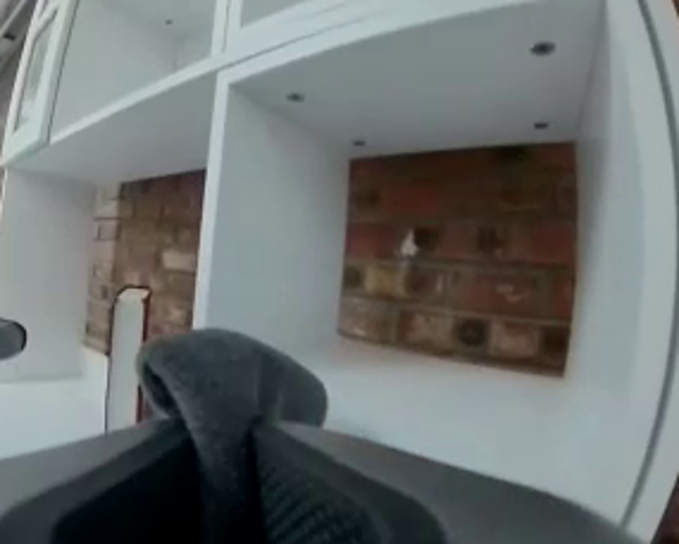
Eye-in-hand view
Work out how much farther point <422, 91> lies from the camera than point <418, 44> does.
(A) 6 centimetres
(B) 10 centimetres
A
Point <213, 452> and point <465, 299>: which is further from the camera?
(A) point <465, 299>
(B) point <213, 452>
A
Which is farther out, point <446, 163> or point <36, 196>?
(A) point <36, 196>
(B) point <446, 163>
A
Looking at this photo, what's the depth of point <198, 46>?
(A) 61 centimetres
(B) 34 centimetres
A
